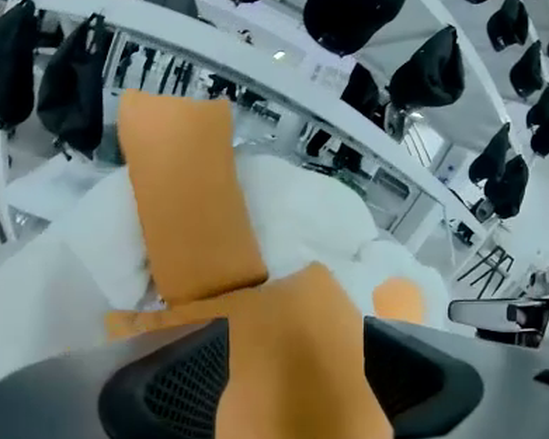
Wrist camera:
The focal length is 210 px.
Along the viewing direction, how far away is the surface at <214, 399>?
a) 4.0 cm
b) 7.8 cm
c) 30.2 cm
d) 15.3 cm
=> b) 7.8 cm
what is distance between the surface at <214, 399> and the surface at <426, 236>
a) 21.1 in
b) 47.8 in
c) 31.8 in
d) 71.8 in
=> d) 71.8 in
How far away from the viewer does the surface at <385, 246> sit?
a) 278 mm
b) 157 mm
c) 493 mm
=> c) 493 mm
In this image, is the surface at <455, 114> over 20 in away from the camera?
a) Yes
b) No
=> a) Yes
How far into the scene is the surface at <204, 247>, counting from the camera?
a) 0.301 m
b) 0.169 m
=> a) 0.301 m
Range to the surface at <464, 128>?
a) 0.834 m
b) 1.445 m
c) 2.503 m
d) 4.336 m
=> a) 0.834 m
